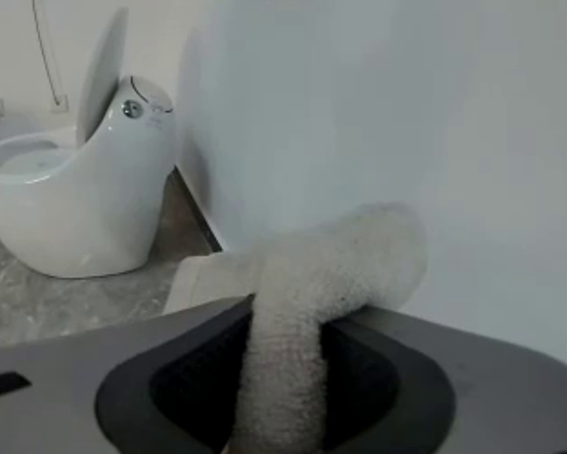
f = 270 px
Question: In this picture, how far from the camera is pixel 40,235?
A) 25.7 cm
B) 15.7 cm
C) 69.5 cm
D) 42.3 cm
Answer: C) 69.5 cm

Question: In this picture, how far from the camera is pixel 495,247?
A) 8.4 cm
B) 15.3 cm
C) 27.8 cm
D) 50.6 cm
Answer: C) 27.8 cm

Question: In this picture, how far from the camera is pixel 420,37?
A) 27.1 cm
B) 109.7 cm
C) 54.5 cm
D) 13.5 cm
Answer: A) 27.1 cm

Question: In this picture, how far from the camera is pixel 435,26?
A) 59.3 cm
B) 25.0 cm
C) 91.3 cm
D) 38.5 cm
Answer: B) 25.0 cm

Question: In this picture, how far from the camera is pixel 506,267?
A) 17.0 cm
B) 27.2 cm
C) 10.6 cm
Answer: B) 27.2 cm

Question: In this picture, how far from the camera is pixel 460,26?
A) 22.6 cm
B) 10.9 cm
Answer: A) 22.6 cm

